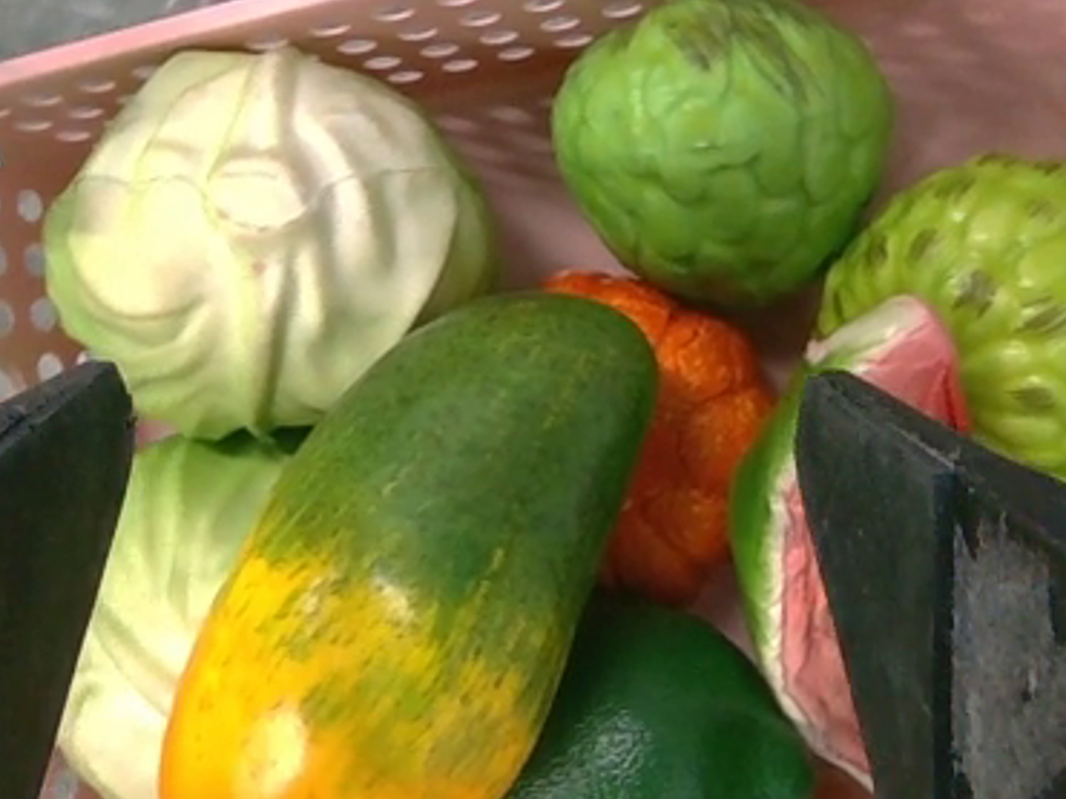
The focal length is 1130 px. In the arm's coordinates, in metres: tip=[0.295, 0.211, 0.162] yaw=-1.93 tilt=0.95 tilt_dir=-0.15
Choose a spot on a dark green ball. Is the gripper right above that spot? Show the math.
Dark green ball: at (633, 794)
Going straight down, the gripper lands at: (563, 358)
Gap right in the picture: about 0.011 m
Gap up in the picture: about -0.079 m
Picture right, in the arm's axes = (cos(yaw), sin(yaw)) = (cos(-1.93), sin(-1.93)) = (-0.352, -0.936)
Picture up, in the arm's axes = (-sin(yaw), cos(yaw)) = (0.936, -0.352)
Move = gap right * picture right + gap up * picture up = 0.011 * (-0.352, -0.936) + (-0.079) * (0.936, -0.352) = (-0.078, 0.018) m
Goal = tip + move = (0.295, 0.211) + (-0.078, 0.018) = (0.217, 0.229) m
Distance to move = sqrt((-0.078)^2 + 0.018^2) = 0.080 m
Lined up (within 0.02 m)? 0.080 >= 0.02, so no
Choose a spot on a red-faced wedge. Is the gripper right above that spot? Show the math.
Red-faced wedge: at (811, 645)
Going straight down, the gripper lands at: (563, 358)
Gap right in the picture: about 0.041 m
Gap up in the picture: about -0.053 m
Picture right, in the arm's axes = (cos(yaw), sin(yaw)) = (cos(-1.93), sin(-1.93)) = (-0.352, -0.936)
Picture up, in the arm's axes = (-sin(yaw), cos(yaw)) = (0.936, -0.352)
Move = gap right * picture right + gap up * picture up = 0.041 * (-0.352, -0.936) + (-0.053) * (0.936, -0.352) = (-0.064, -0.020) m
Goal = tip + move = (0.295, 0.211) + (-0.064, -0.020) = (0.231, 0.191) m
Distance to move = sqrt((-0.064)^2 + (-0.020)^2) = 0.067 m
Lined up (within 0.02 m)? 0.067 >= 0.02, so no
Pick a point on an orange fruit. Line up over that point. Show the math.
Orange fruit: at (702, 406)
Going straight down, the gripper lands at: (563, 358)
Gap right in the picture: about 0.018 m
Gap up in the picture: about -0.012 m
Picture right, in the arm's axes = (cos(yaw), sin(yaw)) = (cos(-1.93), sin(-1.93)) = (-0.352, -0.936)
Picture up, in the arm's axes = (-sin(yaw), cos(yaw)) = (0.936, -0.352)
Move = gap right * picture right + gap up * picture up = 0.018 * (-0.352, -0.936) + (-0.012) * (0.936, -0.352) = (-0.018, -0.013) m
Goal = tip + move = (0.295, 0.211) + (-0.018, -0.013) = (0.277, 0.198) m
Distance to move = sqrt((-0.018)^2 + (-0.013)^2) = 0.022 m
Lined up to begin with (within 0.02 m)? 0.022 >= 0.02, so no
